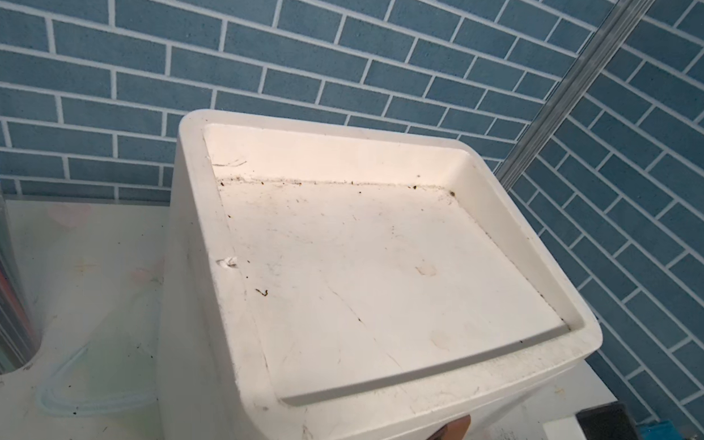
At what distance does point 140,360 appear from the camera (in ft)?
1.230

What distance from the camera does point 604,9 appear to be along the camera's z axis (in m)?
0.707

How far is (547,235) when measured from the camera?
807mm

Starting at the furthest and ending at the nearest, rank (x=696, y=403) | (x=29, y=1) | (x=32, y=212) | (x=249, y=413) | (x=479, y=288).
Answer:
(x=696, y=403) → (x=32, y=212) → (x=29, y=1) → (x=479, y=288) → (x=249, y=413)

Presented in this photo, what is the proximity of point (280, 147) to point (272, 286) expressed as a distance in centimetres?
10.4

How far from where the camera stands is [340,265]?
23.8 centimetres

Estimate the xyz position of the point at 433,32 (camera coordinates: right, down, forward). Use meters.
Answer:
(0.112, -0.248, 0.595)

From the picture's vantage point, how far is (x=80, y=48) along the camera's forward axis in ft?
1.375

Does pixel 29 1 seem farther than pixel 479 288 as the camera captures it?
Yes

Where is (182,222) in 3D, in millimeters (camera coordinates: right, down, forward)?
(-103, 2, 220)

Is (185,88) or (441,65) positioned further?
(441,65)

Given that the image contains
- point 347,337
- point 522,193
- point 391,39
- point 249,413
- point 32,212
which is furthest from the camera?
point 522,193

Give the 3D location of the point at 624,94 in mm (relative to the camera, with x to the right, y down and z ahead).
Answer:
(442, -186, 713)

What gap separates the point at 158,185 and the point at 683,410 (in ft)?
2.872

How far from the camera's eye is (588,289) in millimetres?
744

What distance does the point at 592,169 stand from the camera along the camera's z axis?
2.451ft

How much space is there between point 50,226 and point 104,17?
0.245 meters

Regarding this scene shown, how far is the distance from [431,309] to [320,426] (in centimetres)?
11.4

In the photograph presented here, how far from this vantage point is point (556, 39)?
27.79 inches

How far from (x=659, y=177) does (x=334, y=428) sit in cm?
72.1

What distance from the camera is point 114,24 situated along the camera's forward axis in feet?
1.378

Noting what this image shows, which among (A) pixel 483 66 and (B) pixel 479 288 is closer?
(B) pixel 479 288

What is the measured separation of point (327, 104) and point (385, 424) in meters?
0.499
